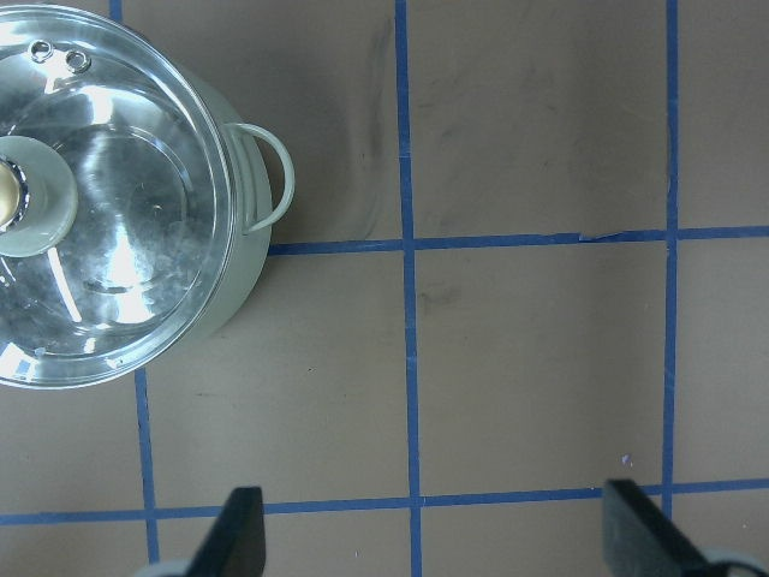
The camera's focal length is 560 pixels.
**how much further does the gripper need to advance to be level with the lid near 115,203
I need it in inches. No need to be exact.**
9 inches

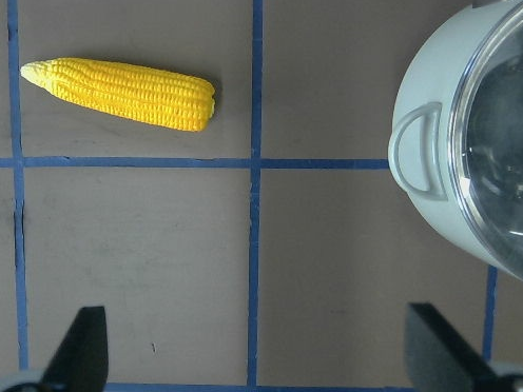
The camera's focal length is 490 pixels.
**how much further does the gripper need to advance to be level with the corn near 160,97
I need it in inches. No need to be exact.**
11 inches

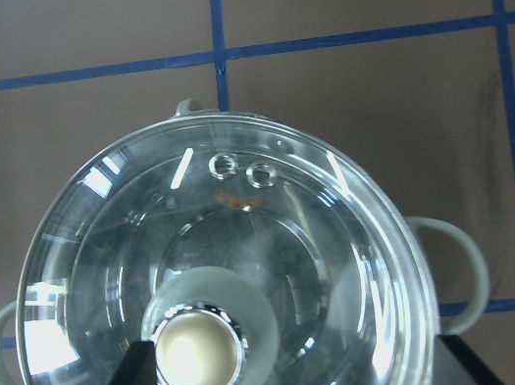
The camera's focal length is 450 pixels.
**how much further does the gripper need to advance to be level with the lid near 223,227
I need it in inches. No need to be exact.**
7 inches

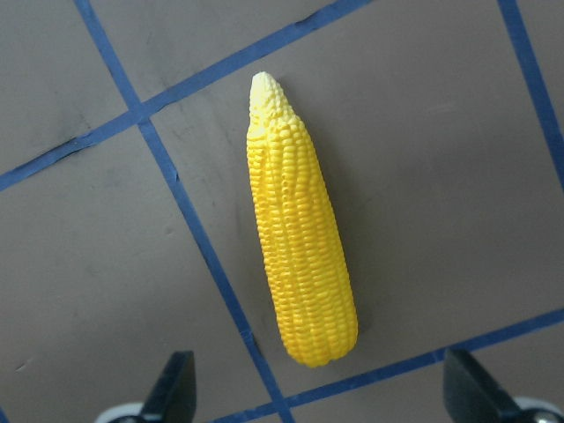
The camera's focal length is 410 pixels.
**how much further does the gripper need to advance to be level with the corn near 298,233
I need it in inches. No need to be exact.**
3 inches

